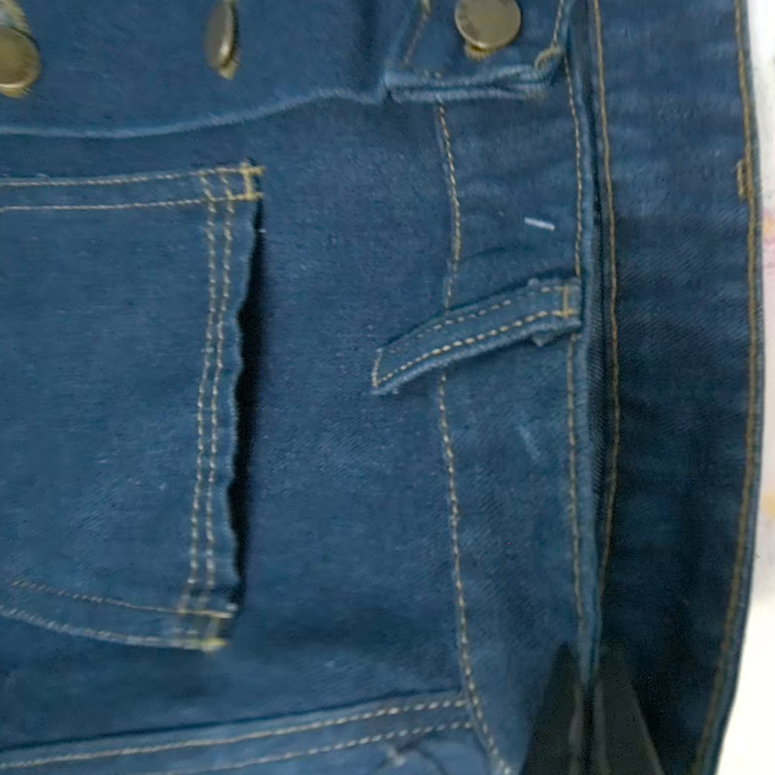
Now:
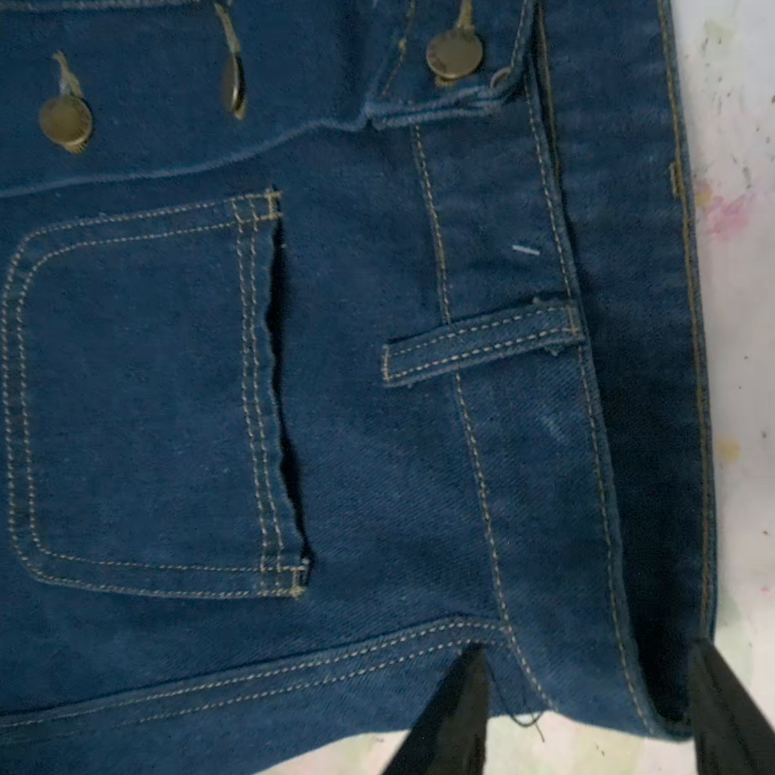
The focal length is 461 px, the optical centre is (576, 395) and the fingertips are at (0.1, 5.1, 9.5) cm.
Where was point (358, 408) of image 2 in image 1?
[346, 422]
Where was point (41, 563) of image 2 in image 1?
out of view
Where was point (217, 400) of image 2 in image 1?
[169, 403]
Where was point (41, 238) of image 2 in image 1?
out of view
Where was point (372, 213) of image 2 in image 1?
[390, 201]
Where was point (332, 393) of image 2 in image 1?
[321, 405]
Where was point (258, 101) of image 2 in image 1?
[255, 60]
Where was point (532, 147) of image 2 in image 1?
[570, 129]
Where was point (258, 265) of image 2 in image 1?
[235, 254]
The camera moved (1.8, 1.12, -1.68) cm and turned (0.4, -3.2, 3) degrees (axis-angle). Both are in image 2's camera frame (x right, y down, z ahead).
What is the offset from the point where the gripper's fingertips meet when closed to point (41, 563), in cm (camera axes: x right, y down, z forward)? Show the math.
In image 1: out of view, so can't triangulate
Depth: about 16.6 cm
Right of the camera: about -19.4 cm
Down from the camera: about 5.6 cm
From the fingertips = (right, down, depth) - fingertips = (-19.4, 5.6, 16.6) - (0.1, 5.1, 9.5) = (-19.5, 0.5, 7.1) cm
Between the fingers? no
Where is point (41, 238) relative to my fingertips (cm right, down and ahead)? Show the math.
In image 1: out of view, so can't triangulate
Depth: about 16.3 cm
Right of the camera: about -19.0 cm
Down from the camera: about -5.2 cm
From the fingertips = (right, down, depth) - fingertips = (-19.0, -5.2, 16.3) - (0.1, 5.1, 9.5) = (-19.1, -10.3, 6.8) cm
Between the fingers? no
